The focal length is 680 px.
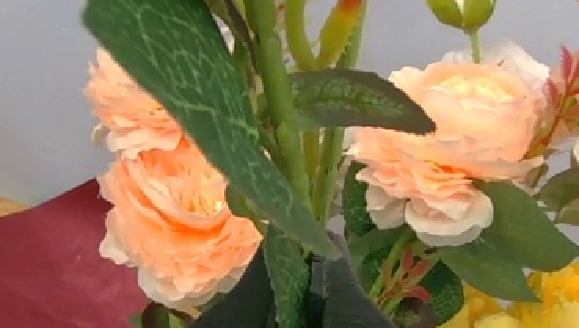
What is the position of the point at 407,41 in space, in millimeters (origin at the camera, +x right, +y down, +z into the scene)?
(86, -89, 486)

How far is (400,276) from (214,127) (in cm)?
21.3

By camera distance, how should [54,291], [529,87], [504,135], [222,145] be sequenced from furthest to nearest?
[54,291]
[529,87]
[504,135]
[222,145]

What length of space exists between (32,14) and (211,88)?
1.683 ft

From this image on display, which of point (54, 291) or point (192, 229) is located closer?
point (192, 229)

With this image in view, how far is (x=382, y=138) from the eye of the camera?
0.244m

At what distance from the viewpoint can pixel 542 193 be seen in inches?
9.33

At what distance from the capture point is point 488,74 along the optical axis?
9.66 inches

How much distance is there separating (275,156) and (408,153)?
0.138m

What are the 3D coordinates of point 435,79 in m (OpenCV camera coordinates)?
(0.054, -0.031, 0.245)

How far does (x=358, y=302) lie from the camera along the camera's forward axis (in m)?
0.101

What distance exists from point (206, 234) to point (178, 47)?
0.537 ft

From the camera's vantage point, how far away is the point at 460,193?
0.755 ft

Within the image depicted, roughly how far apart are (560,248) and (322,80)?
147mm

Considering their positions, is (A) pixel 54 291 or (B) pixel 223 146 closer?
(B) pixel 223 146

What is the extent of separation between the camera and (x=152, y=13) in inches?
3.36

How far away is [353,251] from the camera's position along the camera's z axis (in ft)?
0.975

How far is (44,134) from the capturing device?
63.8 centimetres

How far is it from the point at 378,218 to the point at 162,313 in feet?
0.351

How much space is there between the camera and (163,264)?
24.8cm

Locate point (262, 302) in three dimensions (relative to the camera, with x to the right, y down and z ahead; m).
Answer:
(-0.004, 0.021, 0.101)

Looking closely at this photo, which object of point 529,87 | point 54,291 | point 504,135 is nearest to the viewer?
point 504,135

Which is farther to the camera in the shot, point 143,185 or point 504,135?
point 143,185
